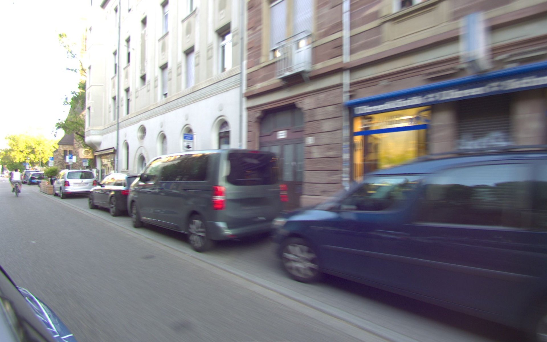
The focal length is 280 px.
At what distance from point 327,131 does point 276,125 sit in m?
3.29

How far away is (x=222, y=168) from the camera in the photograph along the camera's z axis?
487 centimetres

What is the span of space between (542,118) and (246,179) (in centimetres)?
525

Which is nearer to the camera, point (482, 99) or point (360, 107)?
point (482, 99)

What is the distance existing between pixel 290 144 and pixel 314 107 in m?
1.54

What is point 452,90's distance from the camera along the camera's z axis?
5.74 meters

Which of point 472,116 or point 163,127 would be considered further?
point 163,127

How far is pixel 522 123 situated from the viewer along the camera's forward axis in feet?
16.6

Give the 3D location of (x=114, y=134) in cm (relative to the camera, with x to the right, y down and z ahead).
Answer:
(-1213, -275, 2232)

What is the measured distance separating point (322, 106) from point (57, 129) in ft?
136

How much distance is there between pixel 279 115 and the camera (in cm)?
1067

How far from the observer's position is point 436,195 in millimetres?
2700

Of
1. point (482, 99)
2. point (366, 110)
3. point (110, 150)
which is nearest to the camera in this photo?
point (482, 99)

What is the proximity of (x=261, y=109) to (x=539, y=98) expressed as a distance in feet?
23.0

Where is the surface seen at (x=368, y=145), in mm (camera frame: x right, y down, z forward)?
(2806, -670, 8003)

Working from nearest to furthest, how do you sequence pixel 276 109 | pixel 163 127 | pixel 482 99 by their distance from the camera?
pixel 482 99 < pixel 276 109 < pixel 163 127

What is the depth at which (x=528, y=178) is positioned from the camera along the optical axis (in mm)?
2193

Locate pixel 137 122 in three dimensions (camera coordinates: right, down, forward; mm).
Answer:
(-8687, -3060, 18728)

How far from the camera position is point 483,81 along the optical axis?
536 centimetres

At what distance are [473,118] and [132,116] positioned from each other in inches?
767

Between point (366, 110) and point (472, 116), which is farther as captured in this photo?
point (366, 110)

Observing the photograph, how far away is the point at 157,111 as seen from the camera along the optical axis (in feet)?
54.1

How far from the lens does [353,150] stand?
744cm
